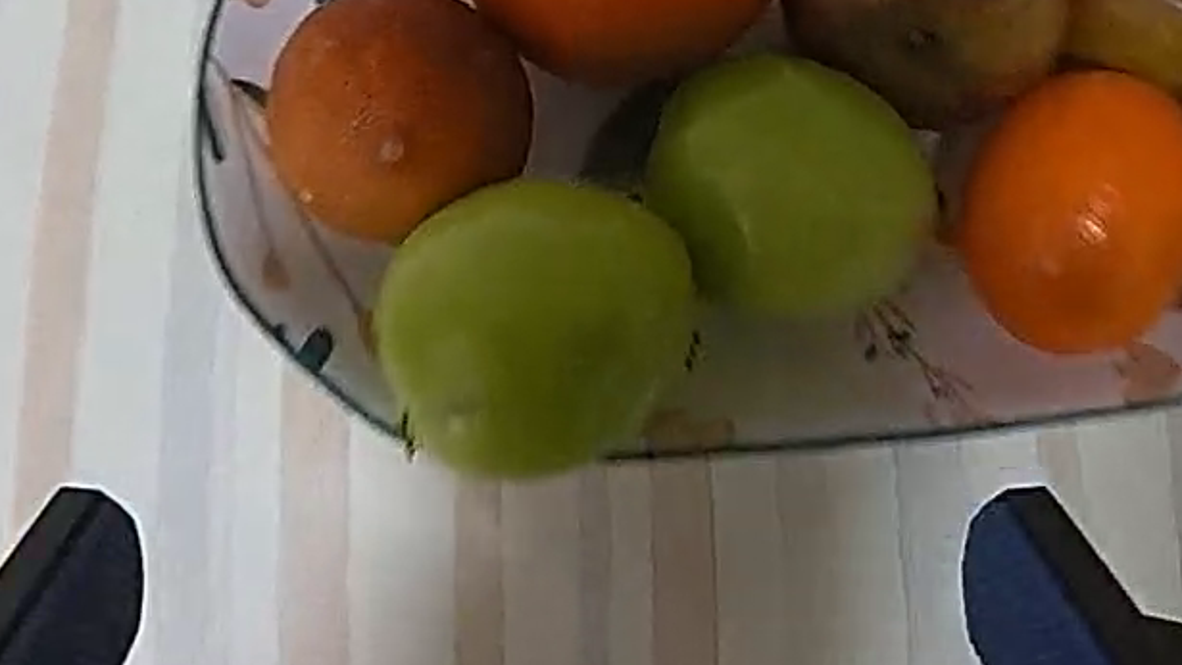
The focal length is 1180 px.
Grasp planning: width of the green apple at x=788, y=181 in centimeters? 5.9
